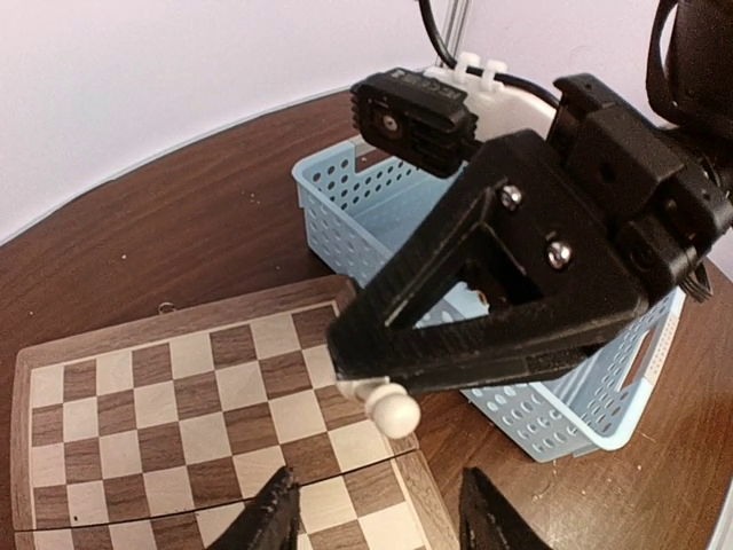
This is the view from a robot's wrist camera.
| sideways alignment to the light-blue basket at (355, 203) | 2.4 cm to the left |
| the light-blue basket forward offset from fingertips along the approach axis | 28.9 cm |
